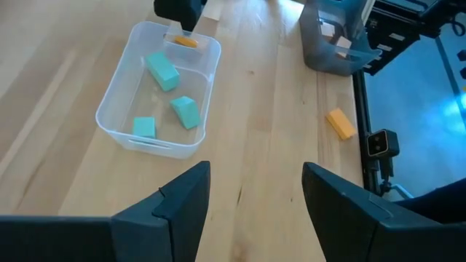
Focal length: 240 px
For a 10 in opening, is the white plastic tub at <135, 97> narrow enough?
Yes.

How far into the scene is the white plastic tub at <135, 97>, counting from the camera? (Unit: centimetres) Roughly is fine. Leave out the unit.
40

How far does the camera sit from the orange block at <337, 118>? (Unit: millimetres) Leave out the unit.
476

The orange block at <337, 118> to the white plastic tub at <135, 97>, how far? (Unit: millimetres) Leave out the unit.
388

